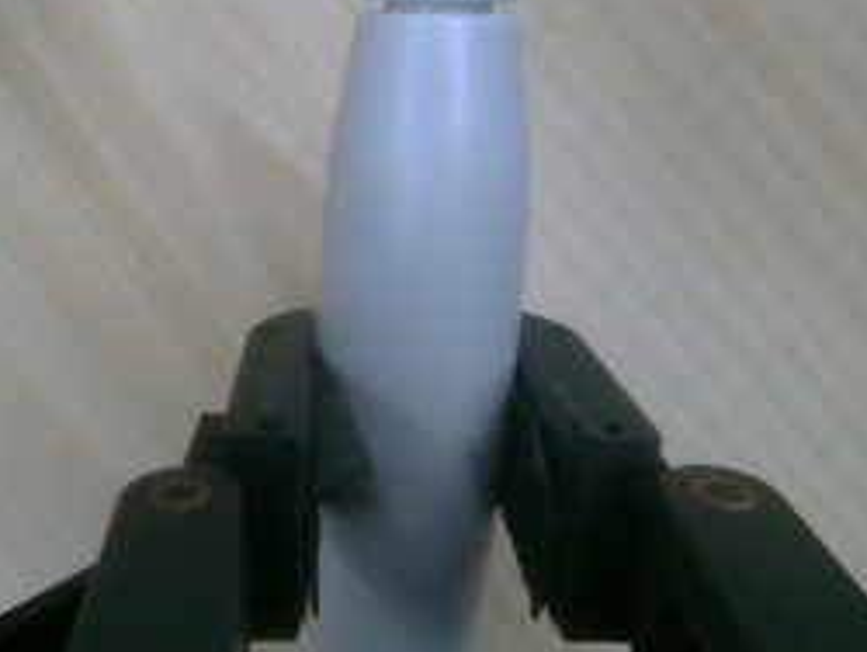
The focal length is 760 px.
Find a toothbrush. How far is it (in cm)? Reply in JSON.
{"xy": [424, 185], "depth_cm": 7.8}
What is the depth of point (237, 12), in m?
0.157
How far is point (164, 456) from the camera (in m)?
0.158
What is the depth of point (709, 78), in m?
0.158
